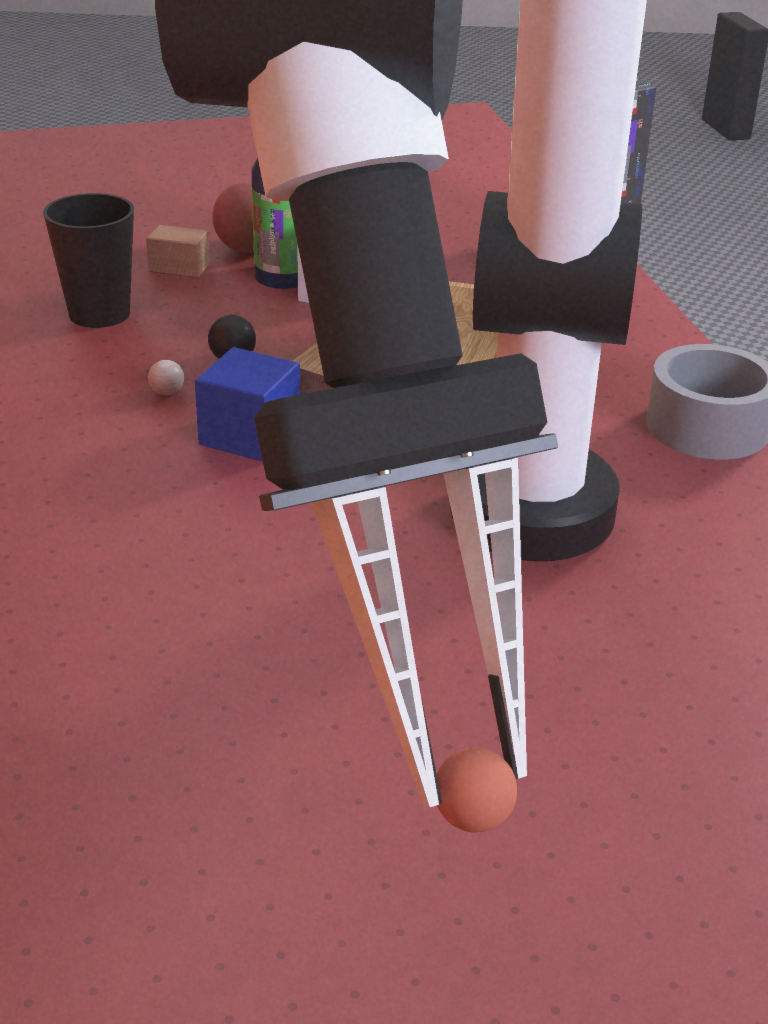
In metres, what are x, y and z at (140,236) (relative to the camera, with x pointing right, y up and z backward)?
(-0.240, 0.271, -1.371)

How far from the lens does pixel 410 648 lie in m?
0.509

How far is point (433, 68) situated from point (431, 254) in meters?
0.063

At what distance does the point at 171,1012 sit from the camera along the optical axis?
647 millimetres

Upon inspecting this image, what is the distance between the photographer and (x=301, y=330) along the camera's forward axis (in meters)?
1.214

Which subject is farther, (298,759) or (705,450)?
(705,450)

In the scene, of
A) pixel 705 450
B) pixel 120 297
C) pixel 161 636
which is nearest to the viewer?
pixel 161 636

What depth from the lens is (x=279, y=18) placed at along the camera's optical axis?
46.9 cm

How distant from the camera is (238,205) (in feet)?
4.260

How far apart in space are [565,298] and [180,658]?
32.1 cm

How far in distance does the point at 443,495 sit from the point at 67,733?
13.26 inches

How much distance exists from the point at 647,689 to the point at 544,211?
0.954 ft

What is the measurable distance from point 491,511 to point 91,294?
734 millimetres

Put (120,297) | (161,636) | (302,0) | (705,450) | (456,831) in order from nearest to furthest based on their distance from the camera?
1. (302,0)
2. (456,831)
3. (161,636)
4. (705,450)
5. (120,297)

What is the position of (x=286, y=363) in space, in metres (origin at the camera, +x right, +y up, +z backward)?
(-0.073, 0.111, -1.045)

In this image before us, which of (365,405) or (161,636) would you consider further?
(161,636)

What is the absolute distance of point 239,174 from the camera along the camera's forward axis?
1512mm

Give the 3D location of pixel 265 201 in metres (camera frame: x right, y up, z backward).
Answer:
(-0.105, 0.276, -1.237)

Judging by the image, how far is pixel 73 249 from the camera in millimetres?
1159

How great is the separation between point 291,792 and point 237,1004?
13.7 cm

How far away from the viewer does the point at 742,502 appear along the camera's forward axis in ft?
3.306

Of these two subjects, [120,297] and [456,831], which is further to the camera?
[120,297]

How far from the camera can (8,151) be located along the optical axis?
155.4 centimetres
